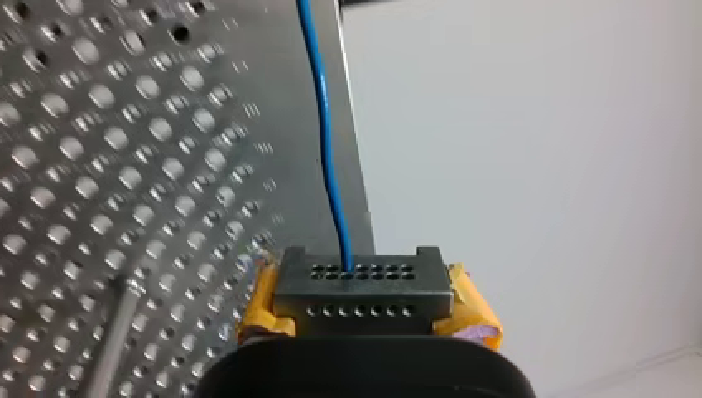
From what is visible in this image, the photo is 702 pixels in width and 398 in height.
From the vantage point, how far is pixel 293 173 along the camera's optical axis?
0.841ft

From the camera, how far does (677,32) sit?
3.051 feet

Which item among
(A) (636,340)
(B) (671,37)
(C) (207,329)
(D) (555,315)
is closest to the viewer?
(C) (207,329)

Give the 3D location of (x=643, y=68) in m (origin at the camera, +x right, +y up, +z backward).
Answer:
(0.543, 0.270, -0.937)

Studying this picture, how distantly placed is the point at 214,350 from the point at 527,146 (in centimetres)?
71.5

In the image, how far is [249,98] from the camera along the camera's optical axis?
0.780 feet

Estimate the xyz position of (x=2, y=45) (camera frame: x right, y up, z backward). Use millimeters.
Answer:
(-146, 70, -207)

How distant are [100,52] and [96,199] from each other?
0.223ft

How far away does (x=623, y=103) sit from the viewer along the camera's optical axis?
97.3 cm

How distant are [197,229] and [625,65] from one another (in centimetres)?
92.8

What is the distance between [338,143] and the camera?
0.26 m

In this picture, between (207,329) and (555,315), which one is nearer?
(207,329)

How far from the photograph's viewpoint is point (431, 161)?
0.74 meters

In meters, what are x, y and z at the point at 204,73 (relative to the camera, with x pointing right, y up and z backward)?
(-0.068, 0.064, -0.229)

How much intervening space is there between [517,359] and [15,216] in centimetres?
118.8

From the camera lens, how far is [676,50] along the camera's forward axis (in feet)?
3.11

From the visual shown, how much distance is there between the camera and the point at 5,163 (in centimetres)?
22.4

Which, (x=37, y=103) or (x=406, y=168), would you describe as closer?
(x=37, y=103)

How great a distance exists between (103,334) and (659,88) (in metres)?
1.09

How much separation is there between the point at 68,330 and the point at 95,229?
0.06 metres

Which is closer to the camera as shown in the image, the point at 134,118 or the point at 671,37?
the point at 134,118

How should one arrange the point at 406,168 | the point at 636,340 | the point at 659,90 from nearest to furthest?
the point at 406,168
the point at 659,90
the point at 636,340

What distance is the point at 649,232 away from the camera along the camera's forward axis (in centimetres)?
116.9
